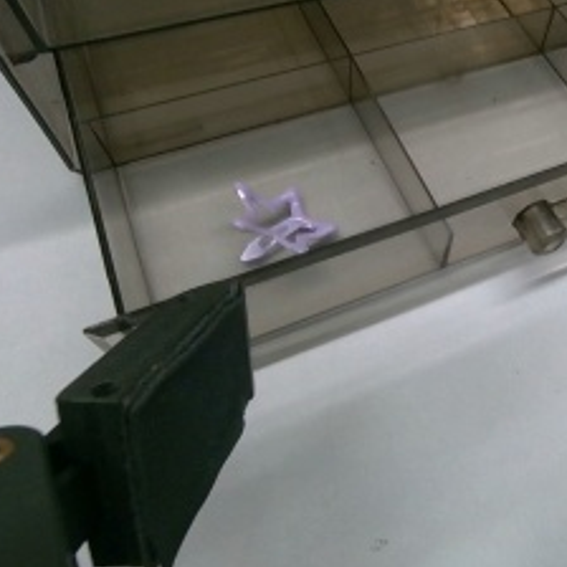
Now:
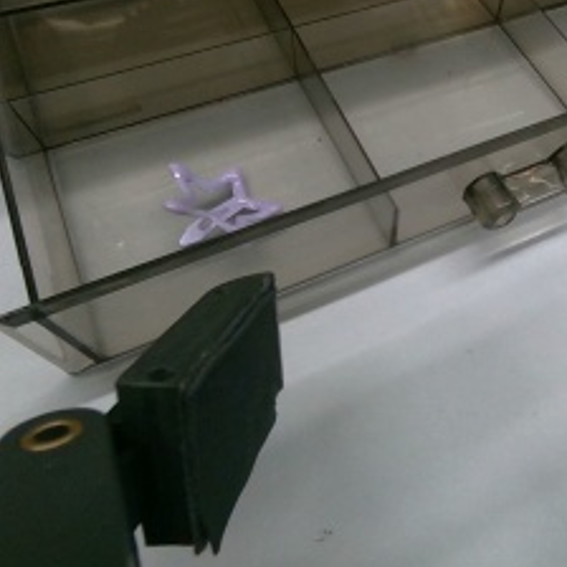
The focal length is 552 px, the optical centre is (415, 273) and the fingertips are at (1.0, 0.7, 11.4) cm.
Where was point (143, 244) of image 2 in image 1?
[207, 258]
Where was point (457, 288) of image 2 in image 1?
[504, 309]
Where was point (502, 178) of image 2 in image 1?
[551, 206]
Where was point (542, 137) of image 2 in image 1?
out of view
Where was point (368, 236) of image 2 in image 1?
[419, 258]
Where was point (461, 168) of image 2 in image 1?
[514, 197]
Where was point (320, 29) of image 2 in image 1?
[375, 57]
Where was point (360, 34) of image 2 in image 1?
[412, 61]
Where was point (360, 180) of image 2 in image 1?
[413, 204]
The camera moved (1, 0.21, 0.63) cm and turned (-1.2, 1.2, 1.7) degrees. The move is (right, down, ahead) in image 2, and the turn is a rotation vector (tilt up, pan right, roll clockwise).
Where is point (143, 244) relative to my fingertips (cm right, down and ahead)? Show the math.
In image 1: (207, 258)
Lens distortion: small
Without the rotation = (207, 258) rotated by (1.2, -1.2, -1.7) degrees = (193, 253)
Shift in x = 193 - 143 = 50 px
Pixels from centre = 193 - 415 = -222 px
Depth = (focal length * move right - pixels from centre * move ahead) / shift = (552 * 1 - (-222) * 0.63) / 50 = (552 - (-139.86)) / 50 = 691.86 / 50 = 13.8 cm
Right of the camera = (x - centre x) * depth / focal length = (143 - 415) * 13.8 / 552 = -6.8 cm
Down from the camera = (y - centre y) * depth / focal length = (244 - 273) * 13.8 / 552 = -0.7 cm
From the fingertips = (right, down, depth) - fingertips = (-6.8, -0.7, 13.8) - (1.0, 0.7, 11.4) = (-7.8, -1.4, 2.4) cm
Between the fingers? no
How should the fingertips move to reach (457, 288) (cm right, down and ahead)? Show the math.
In image 1: (504, 309)
Lens distortion: small
Without the rotation = (504, 309) rotated by (1.2, -1.2, -1.7) degrees = (493, 295)
Shift in x = 493 - 457 = 36 px
Pixels from centre = 493 - 415 = 78 px
Depth = (focal length * move right - pixels from centre * move ahead) / shift = (552 * 1 - 78 * 0.63) / 36 = (552 - 49.14) / 36 = 502.86 / 36 = 14.0 cm
Right of the camera = (x - centre x) * depth / focal length = (457 - 415) * 14.0 / 552 = 1.1 cm
Down from the camera = (y - centre y) * depth / focal length = (288 - 273) * 14.0 / 552 = 0.4 cm
From the fingertips = (right, down, depth) - fingertips = (1.1, 0.4, 14.0) - (1.0, 0.7, 11.4) = (0.1, -0.3, 2.6) cm
Between the fingers? no
